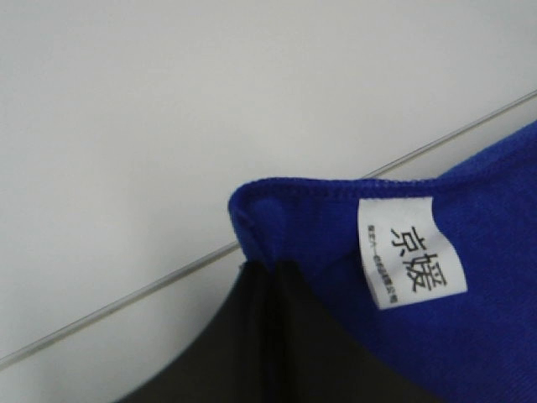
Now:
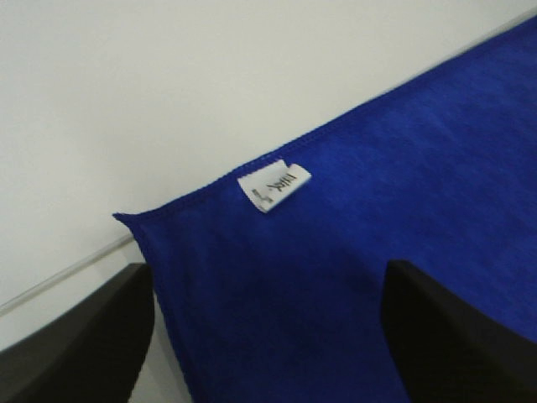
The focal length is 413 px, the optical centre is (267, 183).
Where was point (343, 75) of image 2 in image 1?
[410, 117]
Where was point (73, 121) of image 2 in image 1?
[136, 151]
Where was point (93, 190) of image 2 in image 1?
[151, 220]
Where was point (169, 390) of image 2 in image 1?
out of view
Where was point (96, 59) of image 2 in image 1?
[162, 92]
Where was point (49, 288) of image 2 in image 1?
[100, 320]
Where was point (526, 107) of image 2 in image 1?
out of view
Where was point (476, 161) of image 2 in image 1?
out of view
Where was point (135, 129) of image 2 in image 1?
[196, 161]
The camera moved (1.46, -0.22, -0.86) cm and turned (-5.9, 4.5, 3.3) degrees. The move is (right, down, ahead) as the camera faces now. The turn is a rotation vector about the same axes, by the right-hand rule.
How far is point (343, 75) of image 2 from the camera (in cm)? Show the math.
Same point in image 1: (410, 117)
Lens distortion: small
With the camera's turn undone = (410, 117) rotated by (5.9, -4.5, -3.3) degrees = (372, 67)
Disparity in x = 372 - 343 = 29 px
Pixels from centre = 372 - 267 = 105 px
Depth = (focal length * move right - pixels from centre * move ahead) / disparity = (413 * 1.46 - 105 * (-0.86)) / 29 = (602.98 - (-90.3)) / 29 = 693.28 / 29 = 23.9 cm
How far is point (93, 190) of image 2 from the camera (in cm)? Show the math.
Same point in image 1: (151, 220)
Lens distortion: small
With the camera's turn undone = (151, 220) rotated by (5.9, -4.5, -3.3) degrees = (117, 185)
Disparity in x = 117 - 93 = 24 px
Pixels from centre = 117 - 267 = -150 px
Depth = (focal length * move right - pixels from centre * move ahead) / disparity = (413 * 1.46 - (-150) * (-0.86)) / 24 = (602.98 - 129) / 24 = 473.98 / 24 = 19.7 cm
